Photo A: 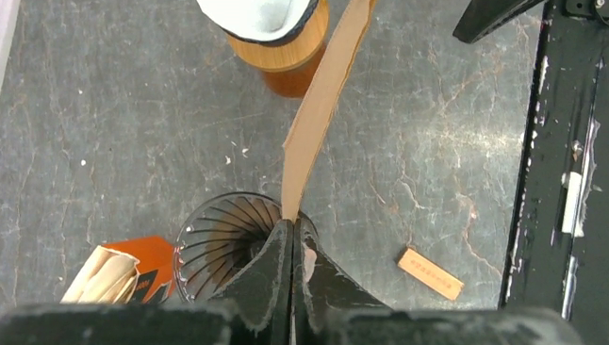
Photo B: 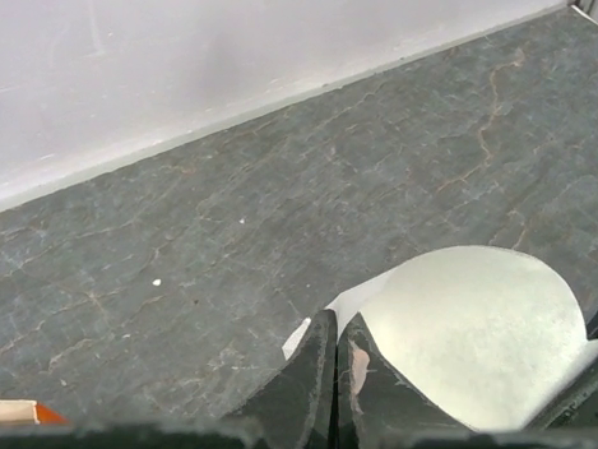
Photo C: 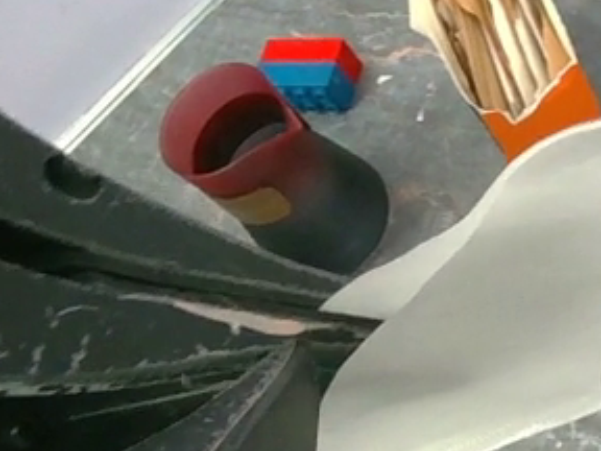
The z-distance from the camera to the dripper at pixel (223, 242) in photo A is 35.2 centimetres.
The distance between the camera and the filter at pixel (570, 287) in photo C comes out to 15.5 centimetres.
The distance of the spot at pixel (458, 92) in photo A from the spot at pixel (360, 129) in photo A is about 12.5 centimetres.
